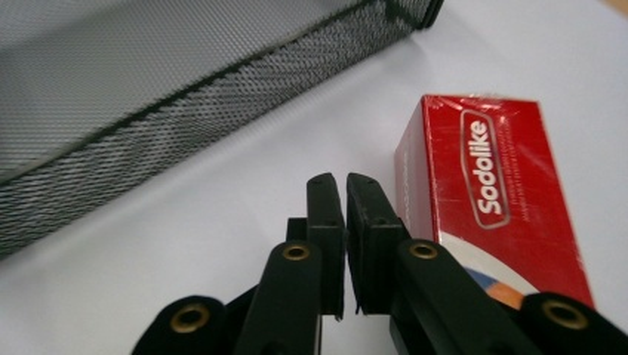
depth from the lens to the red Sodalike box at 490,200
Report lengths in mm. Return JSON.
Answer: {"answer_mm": 124}
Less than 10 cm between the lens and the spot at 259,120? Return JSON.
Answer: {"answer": false}
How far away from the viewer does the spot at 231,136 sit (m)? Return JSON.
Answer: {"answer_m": 0.196}
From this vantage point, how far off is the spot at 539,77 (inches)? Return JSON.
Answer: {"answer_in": 8.5}
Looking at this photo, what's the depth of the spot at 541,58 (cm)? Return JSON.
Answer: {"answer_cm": 22.3}
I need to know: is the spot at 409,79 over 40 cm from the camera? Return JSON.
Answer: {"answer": false}
